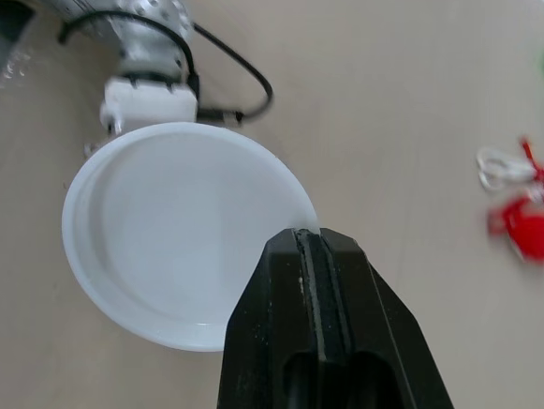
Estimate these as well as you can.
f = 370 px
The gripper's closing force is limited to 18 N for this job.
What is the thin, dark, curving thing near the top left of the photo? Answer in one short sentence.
It is a black cable attached to a robot arm.
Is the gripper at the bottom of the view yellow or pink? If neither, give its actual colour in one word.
Black
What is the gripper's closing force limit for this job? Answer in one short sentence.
The closing force is limited to 18 N.
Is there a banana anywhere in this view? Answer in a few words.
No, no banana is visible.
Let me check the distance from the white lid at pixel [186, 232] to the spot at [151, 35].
Around 0.199 m.
